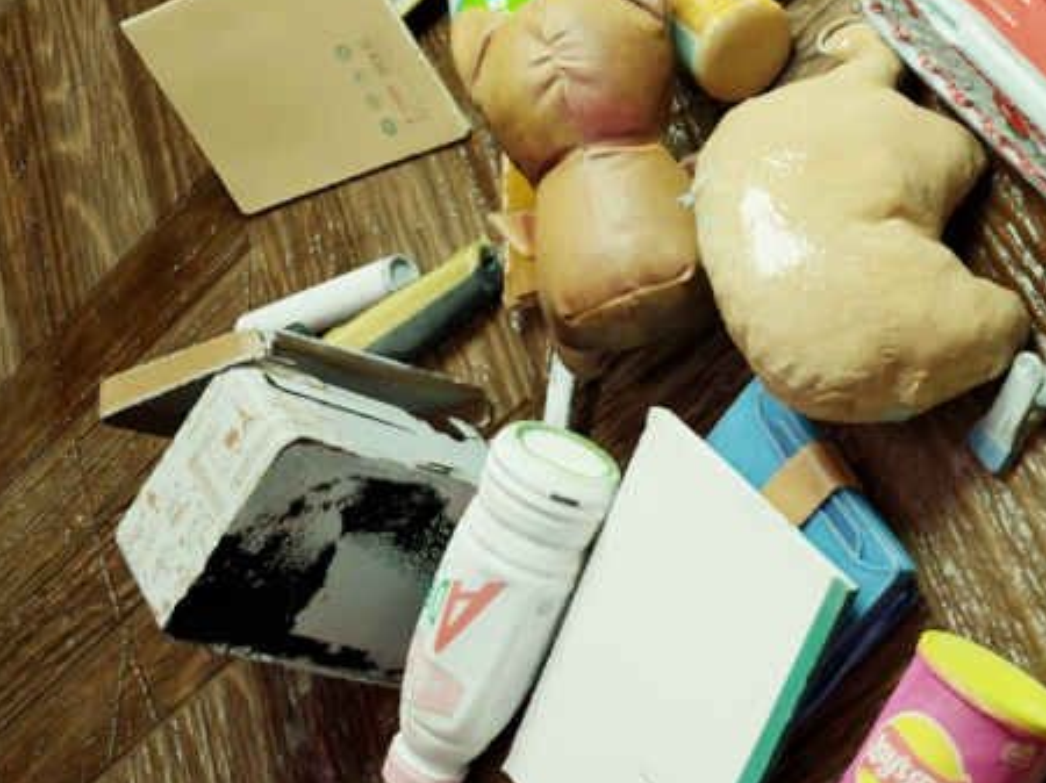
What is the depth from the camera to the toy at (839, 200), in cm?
97.3
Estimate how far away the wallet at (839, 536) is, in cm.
97.5
